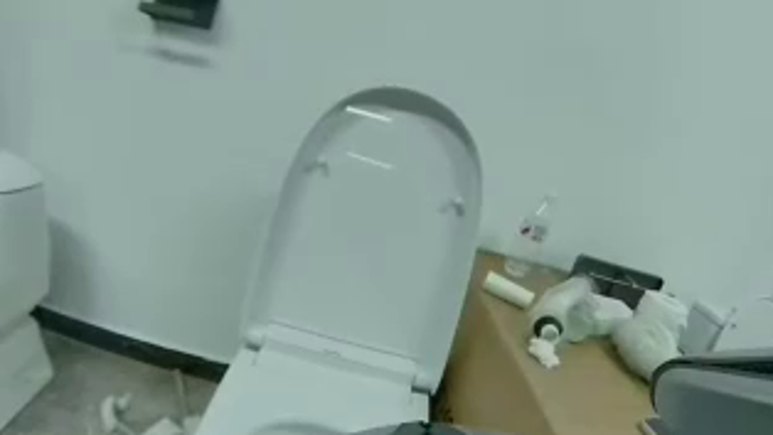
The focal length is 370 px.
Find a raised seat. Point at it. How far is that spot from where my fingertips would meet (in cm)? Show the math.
Where the fingertips would meet: at (450, 410), depth ≈ 11.0 cm
Raised seat: at (370, 222), depth ≈ 67.4 cm
Forward = object depth - fingertip depth = 67.4 - 11.0 = 56.4 cm
Right of the fingertips ≈ -10.8 cm
Down from the fingertips ≈ -8.5 cm
Straight-line distance = √(forward² + right² + down²) = √(56.4² + (-10.8)² + (-8.5)²) = 58.1 cm
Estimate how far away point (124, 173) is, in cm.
81.0
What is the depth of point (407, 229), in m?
0.682
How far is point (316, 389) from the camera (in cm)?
61.7
